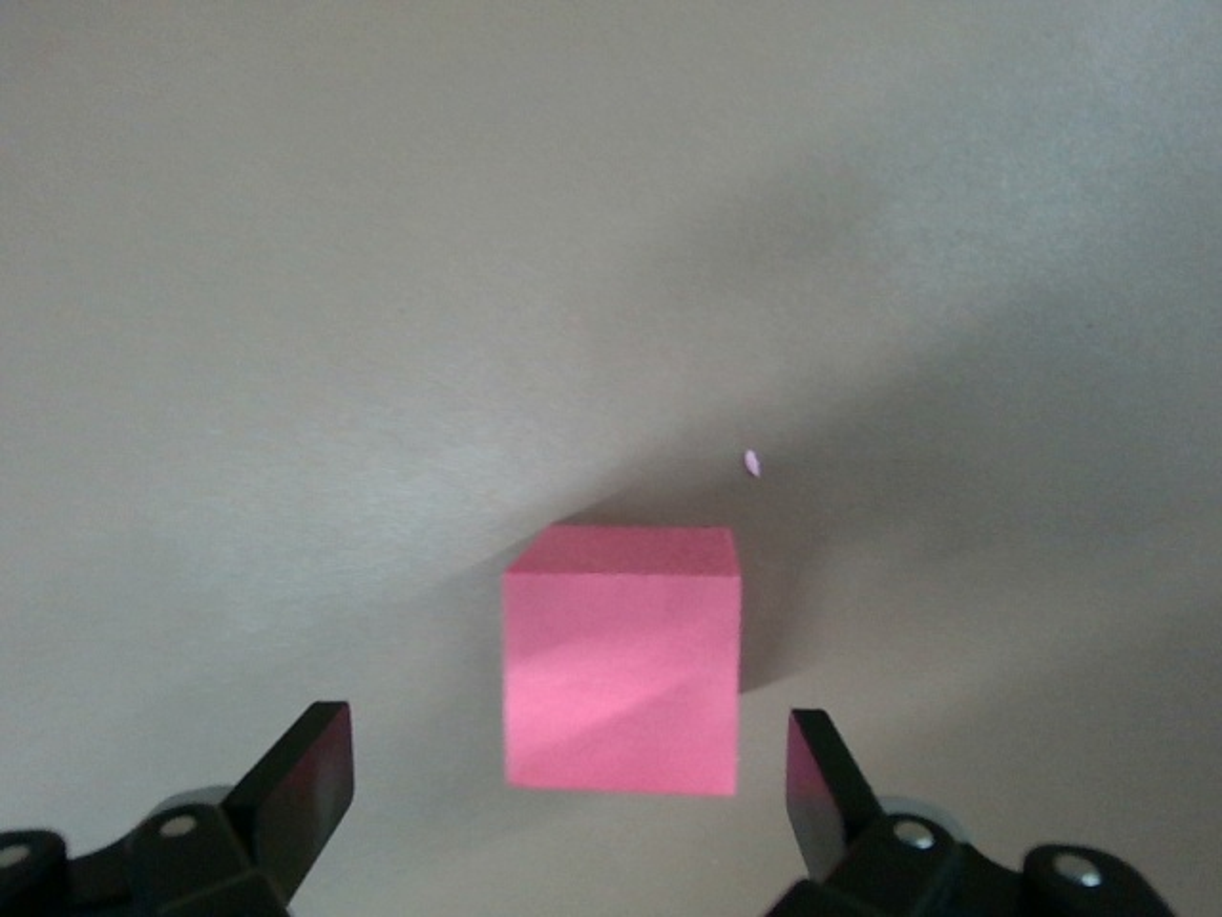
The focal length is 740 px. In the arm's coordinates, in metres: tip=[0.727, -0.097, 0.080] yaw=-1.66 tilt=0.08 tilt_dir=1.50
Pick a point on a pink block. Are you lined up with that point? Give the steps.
Pink block: at (621, 616)
Going straight down, the gripper lands at: (585, 700)
Gap right in the picture ≈ 0.009 m
Gap up in the picture ≈ 0.023 m
Picture right, in the arm's axes = (cos(yaw), sin(yaw)) = (cos(-1.66), sin(-1.66)) = (-0.089, -0.996)
Picture up, in the arm's axes = (-sin(yaw), cos(yaw)) = (0.996, -0.089)
Move = gap right × picture right + gap up × picture up = 0.009 × (-0.089, -0.996) + 0.023 × (0.996, -0.089) = (0.022, -0.011) m
New position = tip + move = (0.727, -0.097) + (0.022, -0.011) = (0.749, -0.108) m
Length of the move = √(0.022² + (-0.011)²) = 0.025 m
Lined up (within 0.02 m)? 0.025 ≥ 0.02, so no
